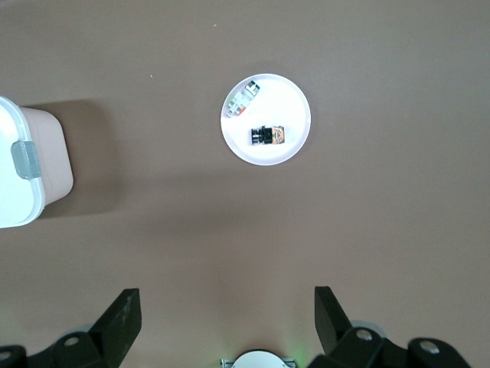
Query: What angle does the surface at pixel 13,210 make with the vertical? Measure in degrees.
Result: 89 deg
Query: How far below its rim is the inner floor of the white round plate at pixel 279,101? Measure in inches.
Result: 0.4 inches
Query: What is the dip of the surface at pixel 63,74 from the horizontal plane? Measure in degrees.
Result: 0 deg
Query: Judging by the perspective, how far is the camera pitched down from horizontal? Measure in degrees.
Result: 78 deg
